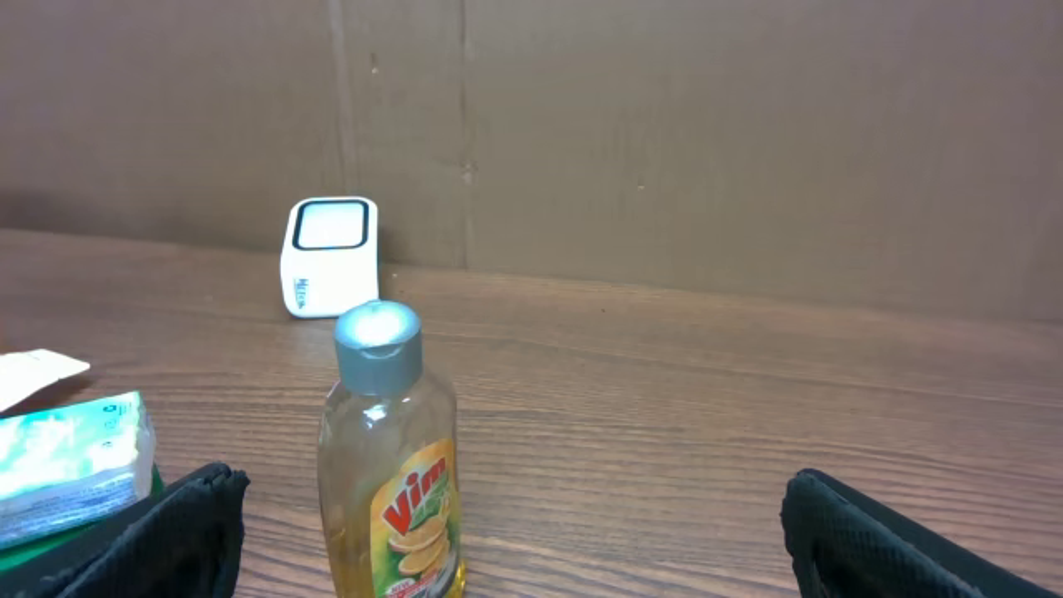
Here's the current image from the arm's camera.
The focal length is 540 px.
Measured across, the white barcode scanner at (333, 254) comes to 3.5 inches.
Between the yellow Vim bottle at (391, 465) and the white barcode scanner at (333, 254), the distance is 14.2 inches.
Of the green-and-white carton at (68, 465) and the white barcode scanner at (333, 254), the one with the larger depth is the white barcode scanner.
